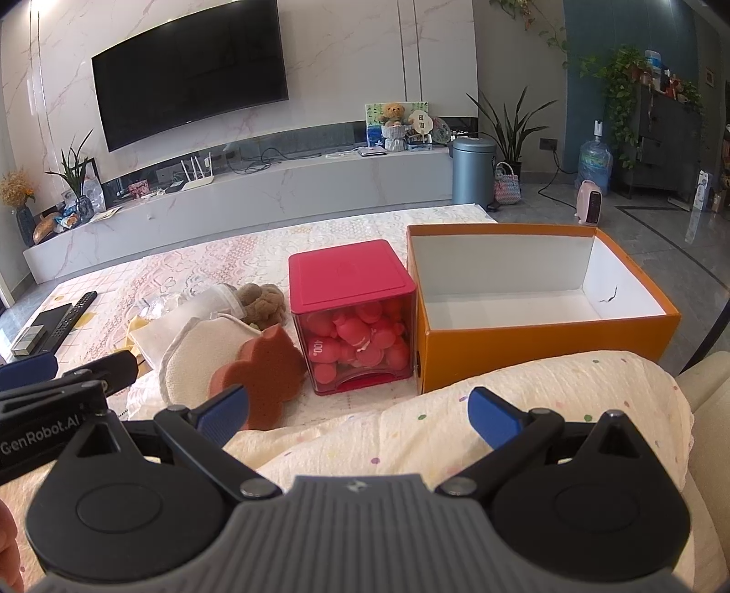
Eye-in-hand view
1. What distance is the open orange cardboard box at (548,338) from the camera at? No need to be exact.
~26 cm.
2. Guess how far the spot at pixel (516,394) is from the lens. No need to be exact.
~18 cm.
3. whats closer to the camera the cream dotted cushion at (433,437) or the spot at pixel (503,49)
The cream dotted cushion at (433,437).
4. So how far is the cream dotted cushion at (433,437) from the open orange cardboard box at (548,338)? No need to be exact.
~15 cm.
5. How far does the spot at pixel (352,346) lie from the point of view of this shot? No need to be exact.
~34 cm.
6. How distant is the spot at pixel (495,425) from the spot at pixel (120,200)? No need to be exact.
~251 cm.
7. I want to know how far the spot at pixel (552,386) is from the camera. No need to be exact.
~18 cm.
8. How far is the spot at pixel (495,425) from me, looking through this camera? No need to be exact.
~11 cm.
